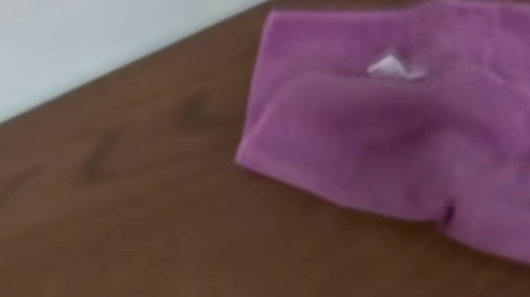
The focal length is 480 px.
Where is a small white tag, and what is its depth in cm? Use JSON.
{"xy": [388, 67], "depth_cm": 31.8}
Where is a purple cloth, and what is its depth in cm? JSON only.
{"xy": [499, 149], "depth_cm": 28.3}
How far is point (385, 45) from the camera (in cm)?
35.6
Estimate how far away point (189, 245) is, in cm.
33.4
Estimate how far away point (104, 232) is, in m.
0.357
